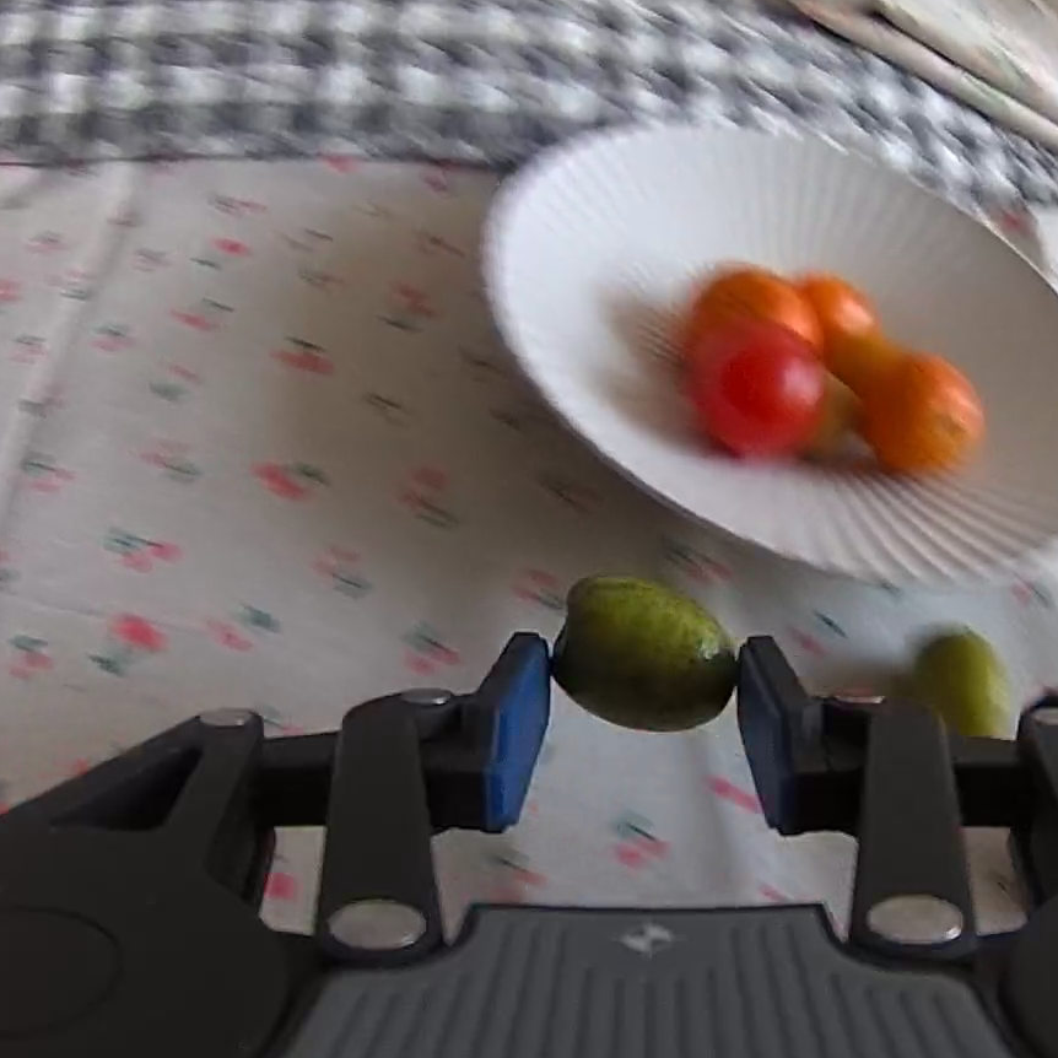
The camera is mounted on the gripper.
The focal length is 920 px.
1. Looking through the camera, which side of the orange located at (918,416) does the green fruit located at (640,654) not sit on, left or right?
Right.
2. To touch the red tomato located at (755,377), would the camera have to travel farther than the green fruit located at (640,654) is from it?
Yes.
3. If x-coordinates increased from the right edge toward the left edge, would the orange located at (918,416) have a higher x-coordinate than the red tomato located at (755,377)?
No.
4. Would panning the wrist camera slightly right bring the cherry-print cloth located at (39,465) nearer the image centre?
No.
